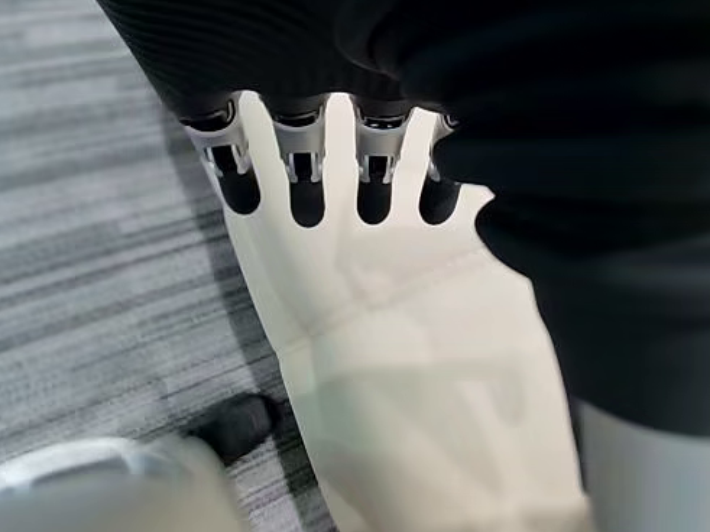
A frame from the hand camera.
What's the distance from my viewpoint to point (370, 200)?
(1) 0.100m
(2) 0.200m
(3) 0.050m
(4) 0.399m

(2)

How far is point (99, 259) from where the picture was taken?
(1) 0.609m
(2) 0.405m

(1)

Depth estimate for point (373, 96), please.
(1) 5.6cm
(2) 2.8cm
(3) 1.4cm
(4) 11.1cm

(4)

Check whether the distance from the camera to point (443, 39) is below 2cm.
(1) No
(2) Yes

(1)

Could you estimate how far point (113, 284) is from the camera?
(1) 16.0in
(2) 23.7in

(2)

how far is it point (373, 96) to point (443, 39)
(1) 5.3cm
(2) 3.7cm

(1)

